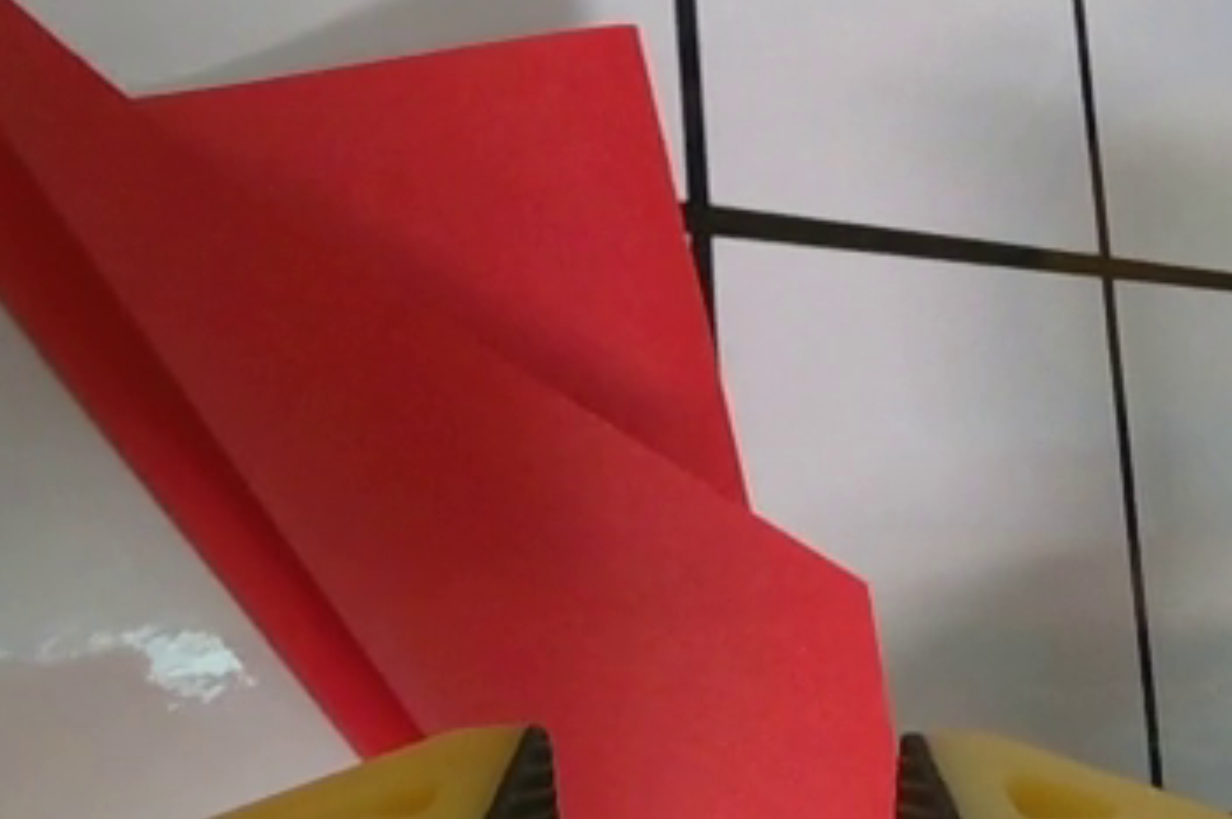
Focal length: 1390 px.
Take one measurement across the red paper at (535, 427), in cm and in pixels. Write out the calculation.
Real span ≈ 5.7 cm
Endpoints: (270, 636), (694, 303)
Apparent span = √((694 − 270)² + (636 − 303)²) = 539 px
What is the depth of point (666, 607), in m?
0.14
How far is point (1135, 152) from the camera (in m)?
0.26
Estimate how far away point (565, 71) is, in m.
0.15
